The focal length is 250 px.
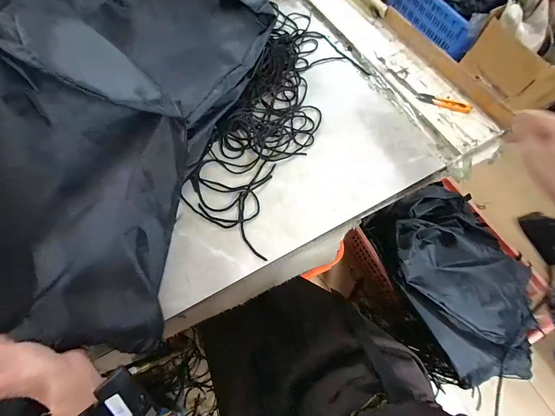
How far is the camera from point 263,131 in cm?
48.7

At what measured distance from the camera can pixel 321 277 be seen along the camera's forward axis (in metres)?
1.069

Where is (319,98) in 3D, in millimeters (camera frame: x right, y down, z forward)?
(87, -229, 531)

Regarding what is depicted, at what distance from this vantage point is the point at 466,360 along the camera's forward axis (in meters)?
0.666

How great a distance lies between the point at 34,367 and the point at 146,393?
123 mm

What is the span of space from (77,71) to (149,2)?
0.933 ft

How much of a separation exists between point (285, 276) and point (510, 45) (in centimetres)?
127.6

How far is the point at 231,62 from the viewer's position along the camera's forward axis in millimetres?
469

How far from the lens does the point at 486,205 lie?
1150mm

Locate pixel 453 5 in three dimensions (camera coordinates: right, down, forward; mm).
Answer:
(782, -899, 1129)

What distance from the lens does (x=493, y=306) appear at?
0.748m

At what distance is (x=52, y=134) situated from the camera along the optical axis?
317 millimetres

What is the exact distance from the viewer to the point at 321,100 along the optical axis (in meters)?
0.529

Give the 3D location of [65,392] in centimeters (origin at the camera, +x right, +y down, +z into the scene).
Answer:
(-22.4, 19.5, 26.8)

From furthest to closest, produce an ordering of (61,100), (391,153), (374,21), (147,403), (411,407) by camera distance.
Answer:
1. (374,21)
2. (391,153)
3. (411,407)
4. (61,100)
5. (147,403)

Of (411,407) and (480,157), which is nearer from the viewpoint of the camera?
(411,407)

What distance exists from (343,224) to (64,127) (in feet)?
1.372

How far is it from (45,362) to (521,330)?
106.7cm

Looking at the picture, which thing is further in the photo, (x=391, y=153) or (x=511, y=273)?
(x=511, y=273)

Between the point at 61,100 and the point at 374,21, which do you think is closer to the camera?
the point at 61,100

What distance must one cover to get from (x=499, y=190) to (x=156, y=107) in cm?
131.1

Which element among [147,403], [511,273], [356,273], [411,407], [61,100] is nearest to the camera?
[147,403]

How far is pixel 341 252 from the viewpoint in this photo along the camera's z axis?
83.2 centimetres
